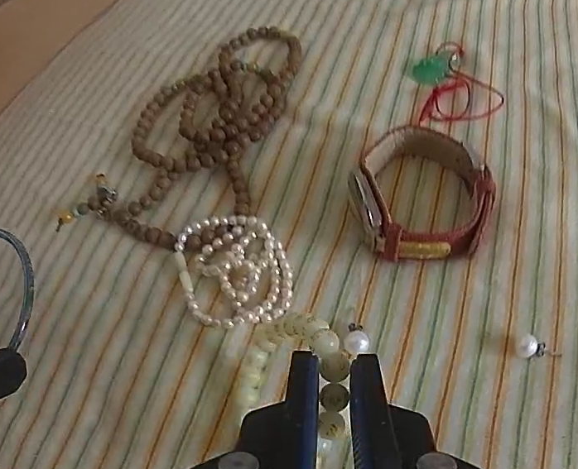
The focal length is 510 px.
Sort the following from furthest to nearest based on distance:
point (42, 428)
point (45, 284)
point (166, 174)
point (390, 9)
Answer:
point (390, 9) → point (166, 174) → point (45, 284) → point (42, 428)

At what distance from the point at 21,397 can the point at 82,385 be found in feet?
0.104

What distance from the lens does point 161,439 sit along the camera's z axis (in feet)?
0.559

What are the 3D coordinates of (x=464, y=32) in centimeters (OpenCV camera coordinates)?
(10.0, -11.6, 26.4)

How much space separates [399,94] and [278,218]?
0.298 ft

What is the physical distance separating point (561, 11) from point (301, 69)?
0.173m

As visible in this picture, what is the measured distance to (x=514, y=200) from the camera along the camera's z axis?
201mm

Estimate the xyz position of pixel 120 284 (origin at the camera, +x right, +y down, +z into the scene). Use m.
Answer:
(-0.072, 0.021, 0.210)

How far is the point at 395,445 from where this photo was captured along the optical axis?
0.254ft

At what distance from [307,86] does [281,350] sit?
0.462 feet

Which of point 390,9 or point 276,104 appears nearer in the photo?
point 276,104

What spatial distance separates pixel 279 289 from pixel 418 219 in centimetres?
6.4

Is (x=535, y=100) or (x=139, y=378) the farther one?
(x=535, y=100)

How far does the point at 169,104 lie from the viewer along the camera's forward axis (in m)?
0.269

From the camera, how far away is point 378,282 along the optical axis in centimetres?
19.2

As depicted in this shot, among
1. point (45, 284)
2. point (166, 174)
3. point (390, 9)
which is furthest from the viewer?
point (390, 9)

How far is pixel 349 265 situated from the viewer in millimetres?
198

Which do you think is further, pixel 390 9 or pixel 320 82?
pixel 390 9

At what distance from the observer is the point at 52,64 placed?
31.9cm

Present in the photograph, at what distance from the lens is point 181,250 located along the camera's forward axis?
0.684 feet

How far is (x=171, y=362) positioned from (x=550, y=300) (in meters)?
0.145

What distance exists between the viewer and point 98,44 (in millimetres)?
321

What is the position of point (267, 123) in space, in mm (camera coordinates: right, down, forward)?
(-11, -53, 242)
